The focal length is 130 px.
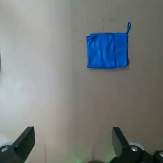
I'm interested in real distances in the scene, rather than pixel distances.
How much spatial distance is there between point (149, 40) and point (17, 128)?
73.2cm

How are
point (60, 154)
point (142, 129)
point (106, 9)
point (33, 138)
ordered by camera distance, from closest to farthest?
1. point (33, 138)
2. point (106, 9)
3. point (142, 129)
4. point (60, 154)

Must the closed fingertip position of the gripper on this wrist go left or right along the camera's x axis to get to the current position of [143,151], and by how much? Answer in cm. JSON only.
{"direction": "right", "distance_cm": 5.3}

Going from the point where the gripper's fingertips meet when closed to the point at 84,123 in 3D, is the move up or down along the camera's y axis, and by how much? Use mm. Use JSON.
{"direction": "down", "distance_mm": 145}

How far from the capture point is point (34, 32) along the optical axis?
0.566m

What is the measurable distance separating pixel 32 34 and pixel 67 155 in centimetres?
59.7

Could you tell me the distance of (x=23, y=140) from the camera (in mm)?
112

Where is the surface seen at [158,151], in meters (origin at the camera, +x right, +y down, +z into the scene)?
(0.056, 0.051, 0.093)

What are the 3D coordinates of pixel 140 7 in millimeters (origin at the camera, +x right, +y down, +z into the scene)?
(240, -300, 528)

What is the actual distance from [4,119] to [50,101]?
0.834ft

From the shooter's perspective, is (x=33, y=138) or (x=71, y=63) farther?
(x=71, y=63)

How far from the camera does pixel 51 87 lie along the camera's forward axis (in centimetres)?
60.1

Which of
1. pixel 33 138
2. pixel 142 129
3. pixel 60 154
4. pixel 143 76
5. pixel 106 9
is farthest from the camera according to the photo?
pixel 60 154

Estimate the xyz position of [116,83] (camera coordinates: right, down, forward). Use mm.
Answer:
(154, 7, 583)

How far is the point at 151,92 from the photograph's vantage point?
0.580 metres

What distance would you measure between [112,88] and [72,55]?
0.749ft

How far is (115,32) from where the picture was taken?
549 millimetres

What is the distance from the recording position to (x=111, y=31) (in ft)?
1.802

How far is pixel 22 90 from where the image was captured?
61.1cm

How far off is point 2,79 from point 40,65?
0.647 feet

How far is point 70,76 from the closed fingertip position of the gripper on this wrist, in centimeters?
44.2

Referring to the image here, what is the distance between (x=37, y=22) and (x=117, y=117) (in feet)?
1.810

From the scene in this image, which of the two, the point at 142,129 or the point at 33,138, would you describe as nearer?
the point at 33,138

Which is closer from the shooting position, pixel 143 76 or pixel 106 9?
pixel 106 9

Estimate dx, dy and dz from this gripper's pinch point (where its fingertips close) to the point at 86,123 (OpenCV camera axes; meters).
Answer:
(0.035, 0.141, 0.464)

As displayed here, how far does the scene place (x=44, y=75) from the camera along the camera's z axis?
23.39 inches

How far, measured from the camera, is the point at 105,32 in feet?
1.809
